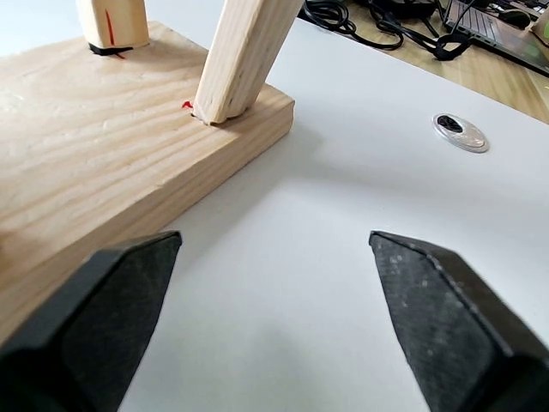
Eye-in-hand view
depth of pixel x=3, y=93 (centimetres): 13.6
measured distance pixel x=385, y=240 to pixel x=281, y=119 (centimetres): 12.9
camera range to pixel x=227, y=53 (centimetres): 13.2
camera range to pixel x=385, y=240 (centimetres): 8.9
